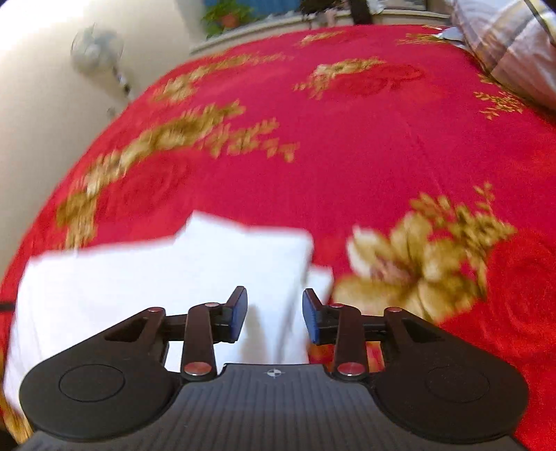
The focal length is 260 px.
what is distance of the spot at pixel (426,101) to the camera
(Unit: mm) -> 386 mm
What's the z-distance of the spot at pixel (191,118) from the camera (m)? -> 0.554 m
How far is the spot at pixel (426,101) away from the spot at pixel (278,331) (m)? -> 0.473 m
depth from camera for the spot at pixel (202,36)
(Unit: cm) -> 164.3 cm
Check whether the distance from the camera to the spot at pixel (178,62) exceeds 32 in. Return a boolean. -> true
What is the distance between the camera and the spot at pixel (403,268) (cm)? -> 20.7 cm
